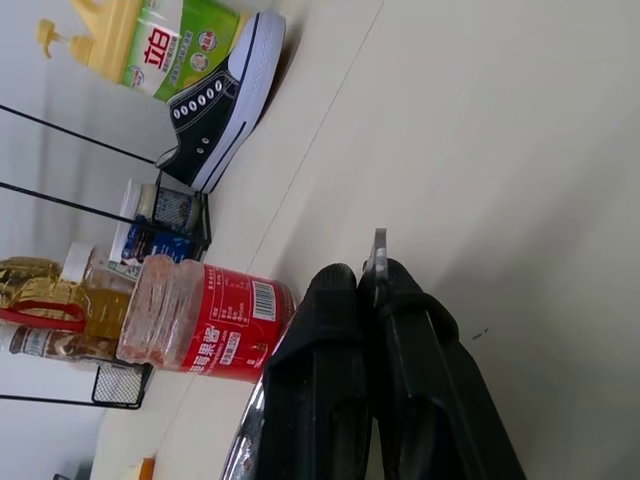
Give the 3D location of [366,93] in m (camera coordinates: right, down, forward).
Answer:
(0.029, -0.082, 0.219)

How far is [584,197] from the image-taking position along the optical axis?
9.8 cm

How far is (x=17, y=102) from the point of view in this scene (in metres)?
0.529

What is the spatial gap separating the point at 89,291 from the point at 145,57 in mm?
311

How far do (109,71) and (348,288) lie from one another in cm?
50.1

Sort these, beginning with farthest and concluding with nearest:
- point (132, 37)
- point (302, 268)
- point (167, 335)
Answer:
1. point (132, 37)
2. point (302, 268)
3. point (167, 335)

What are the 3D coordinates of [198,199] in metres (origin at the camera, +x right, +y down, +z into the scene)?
(-0.162, -0.058, 0.549)

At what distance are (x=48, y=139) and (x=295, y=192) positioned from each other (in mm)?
484

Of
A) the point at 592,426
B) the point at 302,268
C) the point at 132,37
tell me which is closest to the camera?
the point at 592,426

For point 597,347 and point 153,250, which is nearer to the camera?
point 597,347

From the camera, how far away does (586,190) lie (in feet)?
0.321

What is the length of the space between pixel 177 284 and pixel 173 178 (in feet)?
1.312

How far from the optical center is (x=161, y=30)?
0.442 metres

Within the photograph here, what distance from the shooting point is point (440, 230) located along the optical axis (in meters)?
0.137

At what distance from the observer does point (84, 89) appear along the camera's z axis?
53.6cm

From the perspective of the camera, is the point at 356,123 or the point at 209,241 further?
the point at 209,241

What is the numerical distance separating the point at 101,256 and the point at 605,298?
0.548 m

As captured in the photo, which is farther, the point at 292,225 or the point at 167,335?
the point at 292,225

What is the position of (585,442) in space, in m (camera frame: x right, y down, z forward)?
(0.056, 0.042, 0.081)

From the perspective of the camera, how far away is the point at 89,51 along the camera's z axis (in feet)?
1.494

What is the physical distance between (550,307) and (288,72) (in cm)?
33.5

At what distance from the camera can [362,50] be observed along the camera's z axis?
0.782ft

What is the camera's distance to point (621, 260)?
0.087 m
